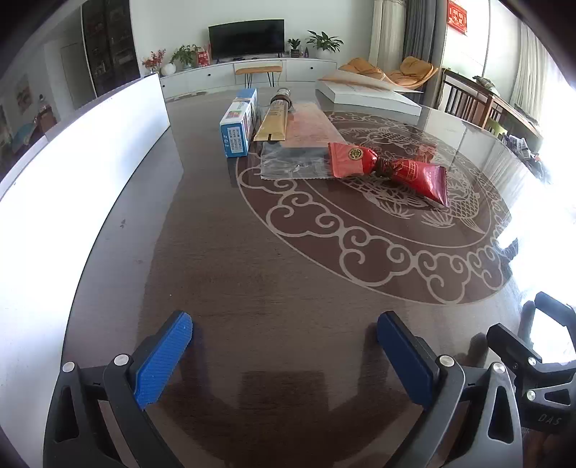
nearer the camera? the orange sheet at [306, 144] or point [321, 223]
Point [321, 223]
nearer the camera? the flat white box at [367, 95] or the blue-and-white box at [239, 124]
The blue-and-white box
nearer the camera? point [467, 196] or the dark round table at [274, 281]
The dark round table at [274, 281]
nearer the camera? the red twisted packet at [392, 166] or point [270, 132]
The red twisted packet at [392, 166]
